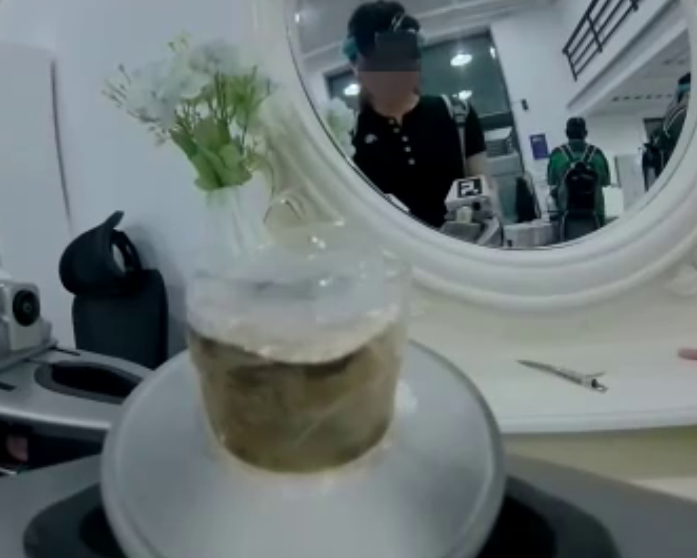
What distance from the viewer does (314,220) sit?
347mm

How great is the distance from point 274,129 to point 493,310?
11.72 inches

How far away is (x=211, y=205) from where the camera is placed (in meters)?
0.29

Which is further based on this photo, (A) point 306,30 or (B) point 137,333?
(B) point 137,333

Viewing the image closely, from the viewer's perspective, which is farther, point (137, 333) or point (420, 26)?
point (137, 333)

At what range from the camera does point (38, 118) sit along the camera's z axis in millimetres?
701

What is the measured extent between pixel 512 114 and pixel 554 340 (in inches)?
9.13

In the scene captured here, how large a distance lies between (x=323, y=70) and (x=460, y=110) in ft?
0.55

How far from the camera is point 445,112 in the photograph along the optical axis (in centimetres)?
32.1

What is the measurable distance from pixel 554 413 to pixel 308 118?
0.35 metres

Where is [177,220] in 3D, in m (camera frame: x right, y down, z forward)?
(-0.333, -0.118, 0.566)

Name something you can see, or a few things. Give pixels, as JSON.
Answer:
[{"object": "container", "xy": [300, 371]}]

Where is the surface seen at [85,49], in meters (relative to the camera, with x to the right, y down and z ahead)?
(-0.737, -0.673, 0.618)

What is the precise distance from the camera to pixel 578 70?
0.879 ft

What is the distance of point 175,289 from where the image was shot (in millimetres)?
618

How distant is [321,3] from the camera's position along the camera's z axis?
327 mm

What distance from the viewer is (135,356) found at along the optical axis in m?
0.52

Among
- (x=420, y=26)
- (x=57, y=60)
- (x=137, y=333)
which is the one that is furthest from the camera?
(x=57, y=60)
